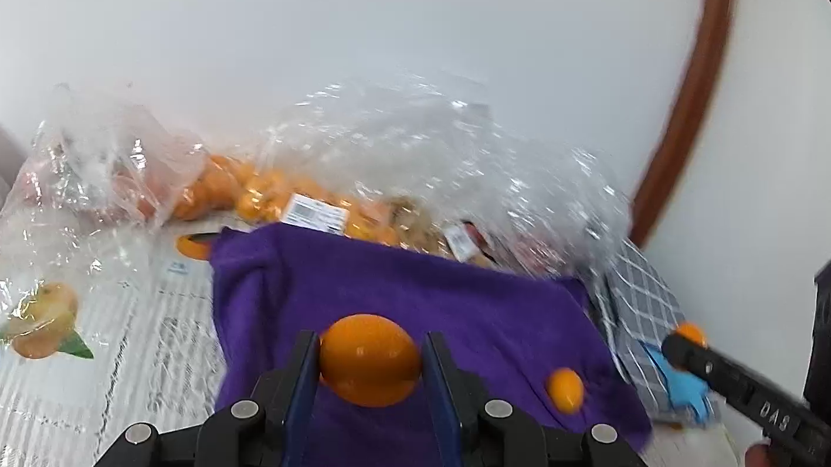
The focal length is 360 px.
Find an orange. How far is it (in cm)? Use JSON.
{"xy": [369, 358], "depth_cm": 10.7}
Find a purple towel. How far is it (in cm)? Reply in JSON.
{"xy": [435, 300], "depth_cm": 33.1}
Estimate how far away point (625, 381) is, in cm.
26.2
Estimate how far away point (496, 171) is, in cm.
41.2
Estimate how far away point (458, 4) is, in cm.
35.8
